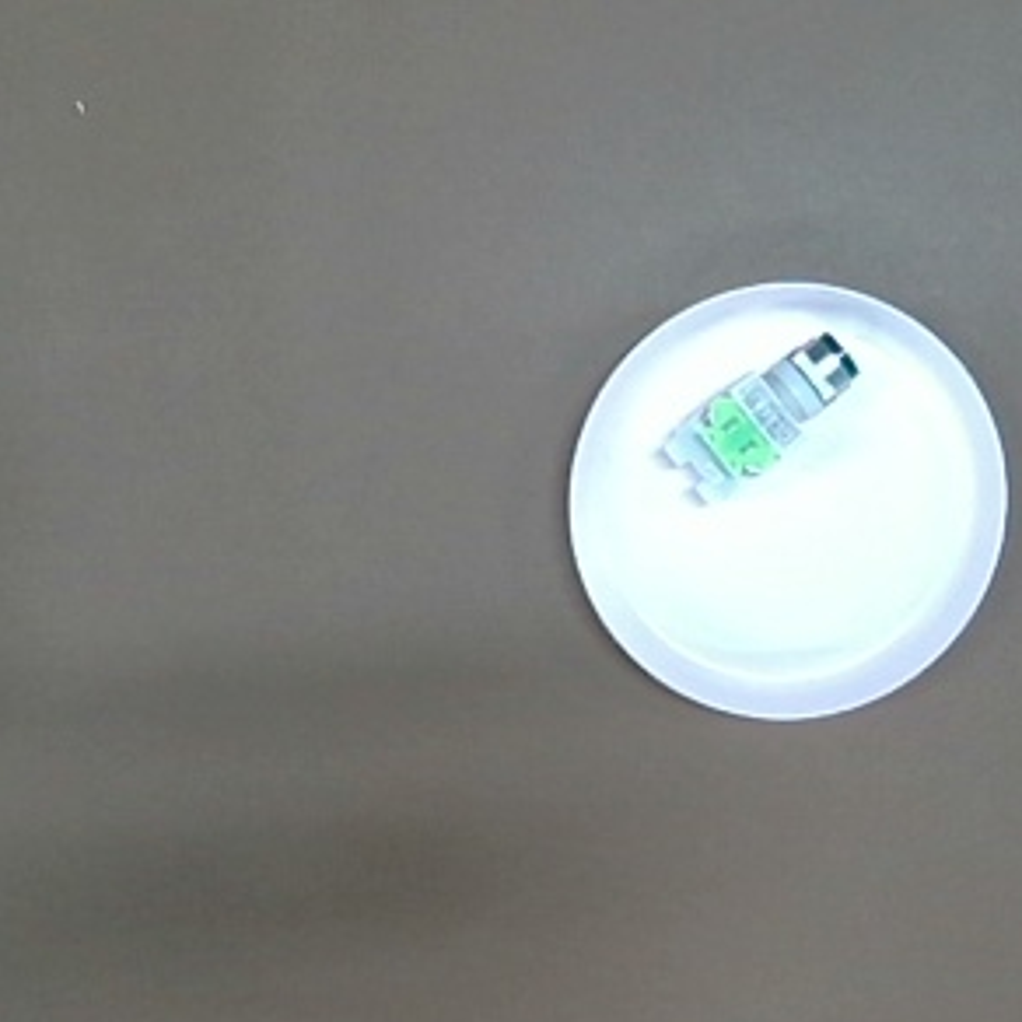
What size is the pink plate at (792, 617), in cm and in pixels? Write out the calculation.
Actual size ~ 18.5 cm
Opposite edges: (568, 502), (1006, 502)
Size in pixels = 1006 - 568 = 438 px
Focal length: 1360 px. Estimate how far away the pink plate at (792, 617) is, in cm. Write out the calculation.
Depth = focal length * actual size / size in pixels = 1360 * 18.5 / 438 = 57.4 cm
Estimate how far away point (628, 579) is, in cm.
58.8
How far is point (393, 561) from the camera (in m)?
0.60
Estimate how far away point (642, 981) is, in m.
0.62
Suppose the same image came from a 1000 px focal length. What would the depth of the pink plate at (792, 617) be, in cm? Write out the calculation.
Depth = focal length * actual size / size in pixels = 1000 * 18.5 / 438 = 42.2 cm
